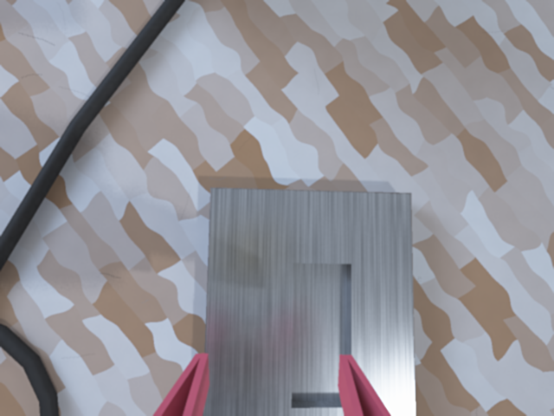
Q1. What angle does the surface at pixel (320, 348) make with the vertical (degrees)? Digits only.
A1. 90

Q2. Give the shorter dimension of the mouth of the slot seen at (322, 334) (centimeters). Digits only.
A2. 2.1

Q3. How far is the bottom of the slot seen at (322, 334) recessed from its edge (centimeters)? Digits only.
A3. 0.6

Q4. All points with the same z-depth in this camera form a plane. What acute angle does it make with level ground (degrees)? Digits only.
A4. 7

